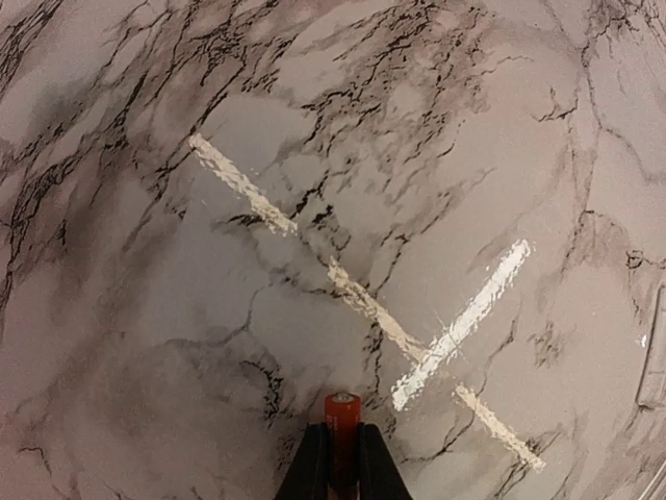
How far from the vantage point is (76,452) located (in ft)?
0.29

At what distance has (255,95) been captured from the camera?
97 mm

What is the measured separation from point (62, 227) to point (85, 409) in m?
0.06

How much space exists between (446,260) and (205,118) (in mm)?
85

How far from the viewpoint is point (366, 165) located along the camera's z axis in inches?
3.96

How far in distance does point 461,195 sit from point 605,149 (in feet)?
0.25

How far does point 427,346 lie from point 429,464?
0.04 m

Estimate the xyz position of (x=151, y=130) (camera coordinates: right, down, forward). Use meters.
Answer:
(-0.058, -0.039, 0.093)

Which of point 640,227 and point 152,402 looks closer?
point 152,402

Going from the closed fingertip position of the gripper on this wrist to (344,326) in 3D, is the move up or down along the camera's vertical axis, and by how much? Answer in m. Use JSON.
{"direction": "up", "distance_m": 0.033}

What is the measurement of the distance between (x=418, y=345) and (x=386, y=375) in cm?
1.3

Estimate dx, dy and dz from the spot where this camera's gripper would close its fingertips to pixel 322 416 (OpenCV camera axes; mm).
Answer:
(-6, -6, 5)

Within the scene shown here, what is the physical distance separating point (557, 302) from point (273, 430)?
10.4 centimetres

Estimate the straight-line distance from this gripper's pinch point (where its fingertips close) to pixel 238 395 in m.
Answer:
0.03

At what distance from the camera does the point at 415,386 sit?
101 mm

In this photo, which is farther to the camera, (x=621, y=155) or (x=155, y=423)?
(x=621, y=155)

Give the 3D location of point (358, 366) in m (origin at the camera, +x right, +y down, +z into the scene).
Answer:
(0.006, 0.032, 0.099)

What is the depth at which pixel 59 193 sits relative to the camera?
8.9cm

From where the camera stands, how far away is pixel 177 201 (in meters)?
0.09

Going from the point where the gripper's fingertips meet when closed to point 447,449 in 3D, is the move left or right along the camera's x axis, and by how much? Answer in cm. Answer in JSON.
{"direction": "right", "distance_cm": 3.5}

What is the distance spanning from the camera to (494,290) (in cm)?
10.5

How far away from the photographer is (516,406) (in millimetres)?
106

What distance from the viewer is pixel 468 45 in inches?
4.17

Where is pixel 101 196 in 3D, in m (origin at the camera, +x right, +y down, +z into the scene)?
(-0.074, -0.019, 0.091)

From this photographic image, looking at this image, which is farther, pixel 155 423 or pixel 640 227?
pixel 640 227
